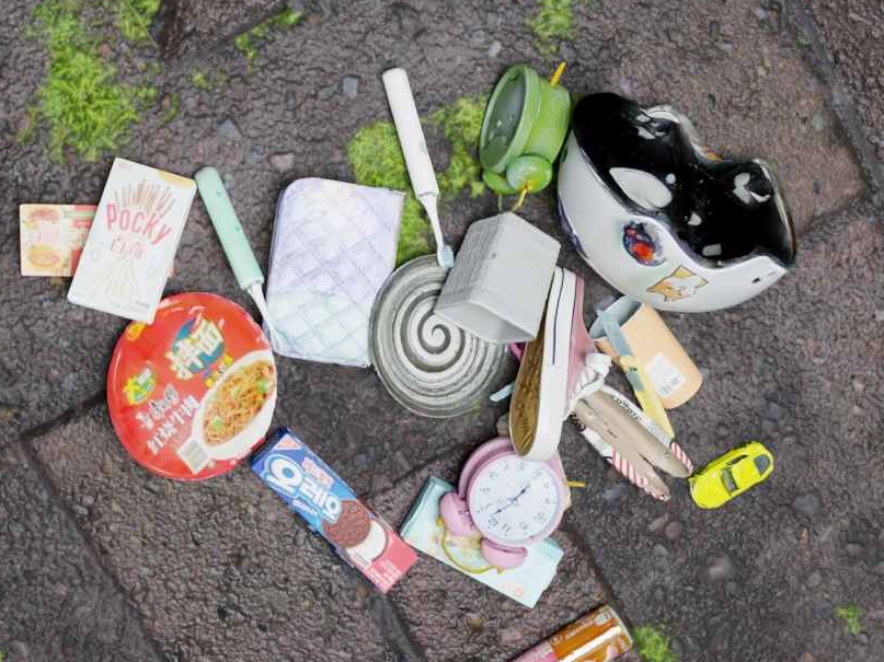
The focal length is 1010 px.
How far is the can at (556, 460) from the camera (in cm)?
112.9
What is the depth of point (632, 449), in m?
1.101
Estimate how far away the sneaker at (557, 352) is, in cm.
106.2
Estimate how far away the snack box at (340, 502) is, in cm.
110.6
